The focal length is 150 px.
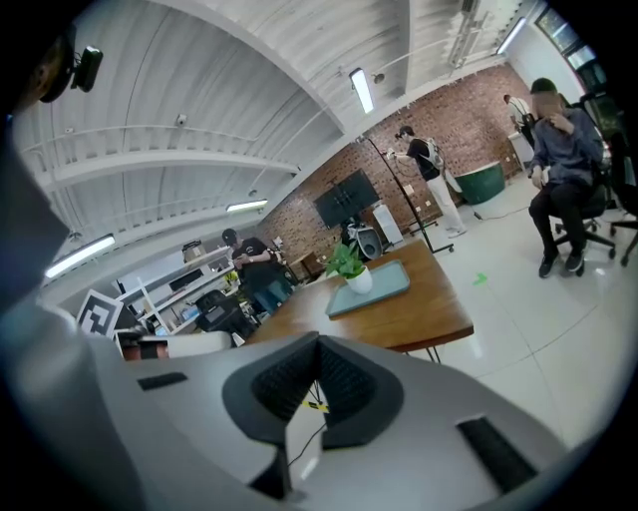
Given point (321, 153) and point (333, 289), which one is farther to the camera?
point (321, 153)

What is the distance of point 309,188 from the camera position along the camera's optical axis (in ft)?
12.435

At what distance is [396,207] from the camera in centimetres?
309.2

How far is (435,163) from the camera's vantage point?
158.4 cm

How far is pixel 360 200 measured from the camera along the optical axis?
269.8 cm

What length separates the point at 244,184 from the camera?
3.091m

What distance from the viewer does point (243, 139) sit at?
6.170ft

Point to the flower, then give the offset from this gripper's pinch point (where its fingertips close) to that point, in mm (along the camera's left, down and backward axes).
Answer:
(352, 266), offset (-127, -8, -415)

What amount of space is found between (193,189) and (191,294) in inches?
78.36

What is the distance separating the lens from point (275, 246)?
488.1 centimetres

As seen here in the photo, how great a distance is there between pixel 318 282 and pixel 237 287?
244.2 cm

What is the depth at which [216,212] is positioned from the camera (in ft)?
10.327

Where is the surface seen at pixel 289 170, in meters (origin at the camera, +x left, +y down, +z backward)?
(0.713, -2.095, -3.430)

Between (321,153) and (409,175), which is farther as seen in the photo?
(321,153)

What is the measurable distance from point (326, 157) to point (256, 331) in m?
3.846

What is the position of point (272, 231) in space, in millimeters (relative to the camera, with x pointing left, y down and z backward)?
(1484, -758, -4749)

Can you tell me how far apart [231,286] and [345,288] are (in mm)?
2948

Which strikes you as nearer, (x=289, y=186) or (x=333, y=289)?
(x=333, y=289)
